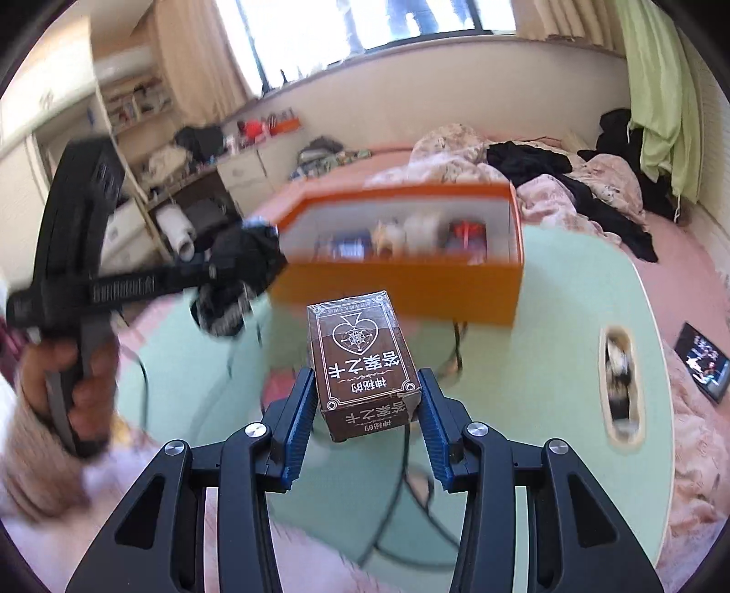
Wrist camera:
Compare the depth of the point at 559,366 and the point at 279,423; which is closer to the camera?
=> The point at 279,423.
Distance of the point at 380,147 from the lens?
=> 51.8 inches.
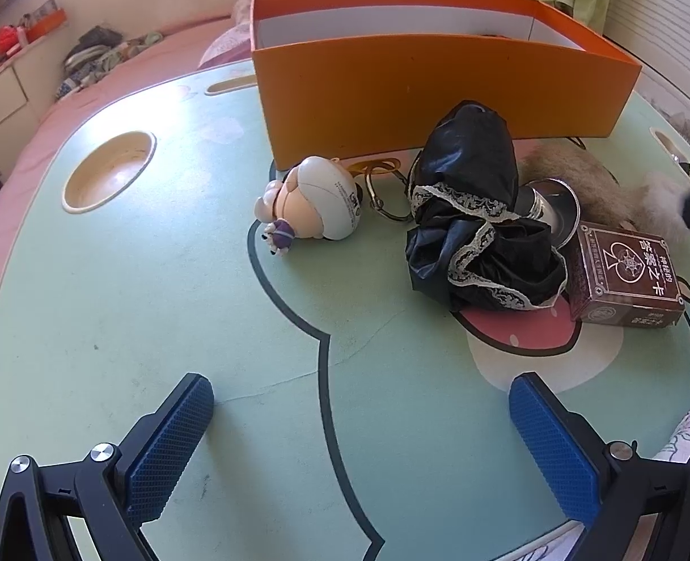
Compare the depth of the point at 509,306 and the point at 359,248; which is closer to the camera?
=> The point at 509,306.
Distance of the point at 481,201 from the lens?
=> 4.2 inches.
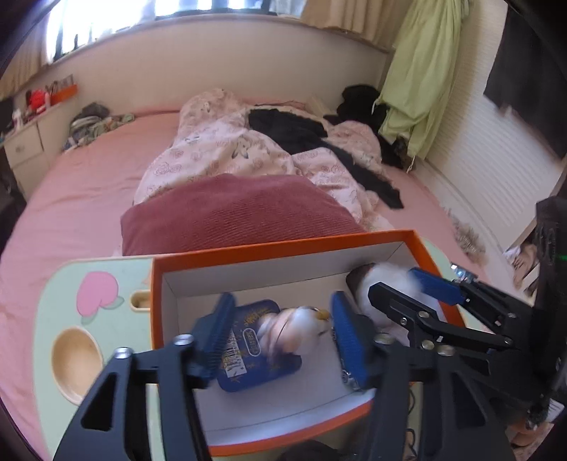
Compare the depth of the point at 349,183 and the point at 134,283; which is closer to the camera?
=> The point at 134,283.
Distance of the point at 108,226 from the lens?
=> 17.3 inches.
